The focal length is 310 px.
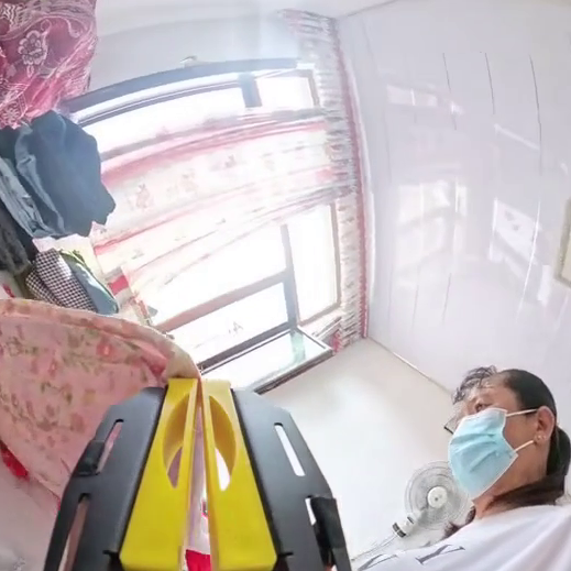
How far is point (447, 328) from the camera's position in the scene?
2660 millimetres

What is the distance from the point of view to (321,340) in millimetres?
3173

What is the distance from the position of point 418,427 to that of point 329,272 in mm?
1689

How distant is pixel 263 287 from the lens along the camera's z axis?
290.7 centimetres

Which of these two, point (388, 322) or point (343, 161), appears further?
point (388, 322)

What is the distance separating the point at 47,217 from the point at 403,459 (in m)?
2.77

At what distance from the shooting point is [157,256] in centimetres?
210.0

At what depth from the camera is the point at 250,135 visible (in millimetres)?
2180

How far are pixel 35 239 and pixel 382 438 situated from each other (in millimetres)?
2750

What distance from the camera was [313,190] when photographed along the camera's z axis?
261.0 centimetres

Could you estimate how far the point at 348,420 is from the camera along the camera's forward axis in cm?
261.4

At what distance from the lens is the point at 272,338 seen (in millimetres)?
3122

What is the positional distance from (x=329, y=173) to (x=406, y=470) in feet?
8.09

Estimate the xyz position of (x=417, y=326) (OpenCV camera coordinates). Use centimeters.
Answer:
(128.6, 32.4, 294.5)

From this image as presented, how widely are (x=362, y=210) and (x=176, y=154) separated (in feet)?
5.52

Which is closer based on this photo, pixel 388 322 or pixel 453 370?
pixel 453 370

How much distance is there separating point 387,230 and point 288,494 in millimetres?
3013

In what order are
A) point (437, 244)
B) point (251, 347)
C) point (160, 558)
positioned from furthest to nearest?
point (251, 347), point (437, 244), point (160, 558)

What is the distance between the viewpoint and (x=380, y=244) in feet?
9.88

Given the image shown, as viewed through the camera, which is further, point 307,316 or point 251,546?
point 307,316

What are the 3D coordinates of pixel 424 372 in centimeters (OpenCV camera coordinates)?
(146.3, 79.4, 304.2)

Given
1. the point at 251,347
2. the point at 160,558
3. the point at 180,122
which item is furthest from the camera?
the point at 251,347

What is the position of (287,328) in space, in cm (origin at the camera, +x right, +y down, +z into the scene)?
(2.6, 43.5, 323.4)
